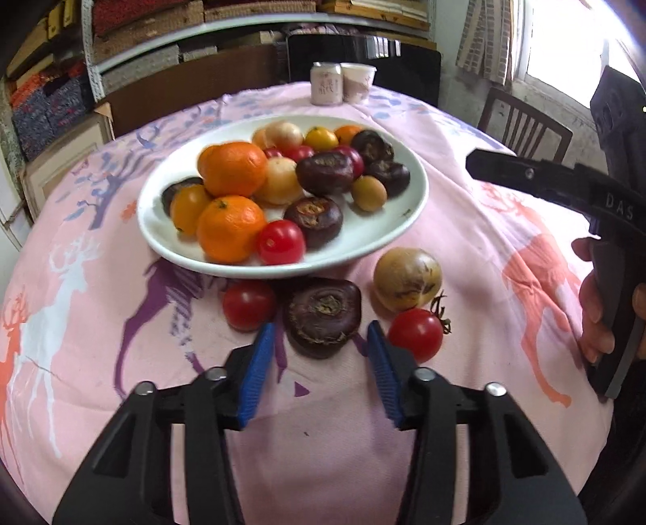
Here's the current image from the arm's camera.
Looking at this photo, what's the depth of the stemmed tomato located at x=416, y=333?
11.0cm
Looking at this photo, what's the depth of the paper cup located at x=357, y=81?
38.9cm
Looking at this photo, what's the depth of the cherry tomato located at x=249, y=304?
12.7cm
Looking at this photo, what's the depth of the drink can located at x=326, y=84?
38.2cm
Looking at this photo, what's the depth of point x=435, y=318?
11.4cm
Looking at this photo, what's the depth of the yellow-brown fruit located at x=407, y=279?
12.3cm
